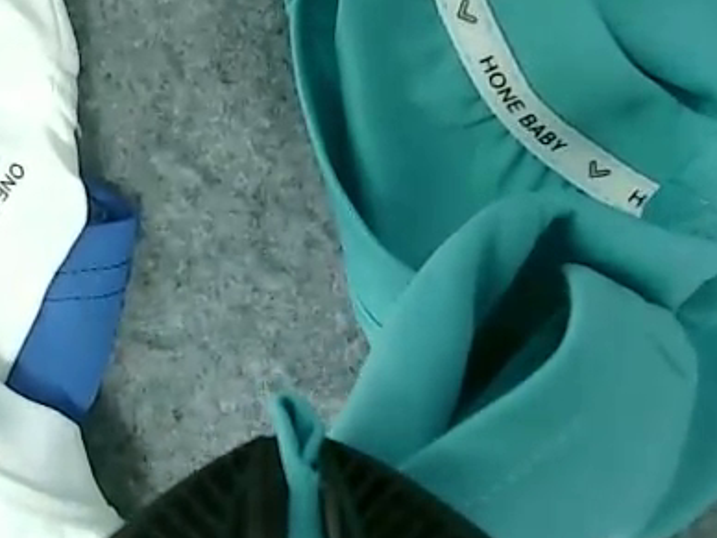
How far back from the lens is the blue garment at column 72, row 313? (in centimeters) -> 19.5 centimeters.
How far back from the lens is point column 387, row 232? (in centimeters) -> 18.1 centimeters.
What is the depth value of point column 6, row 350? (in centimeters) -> 19.8 centimeters.
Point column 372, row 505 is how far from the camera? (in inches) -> 4.4 inches.
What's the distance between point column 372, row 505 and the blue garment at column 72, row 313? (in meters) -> 0.111 meters.
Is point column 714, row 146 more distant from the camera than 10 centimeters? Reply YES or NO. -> YES.
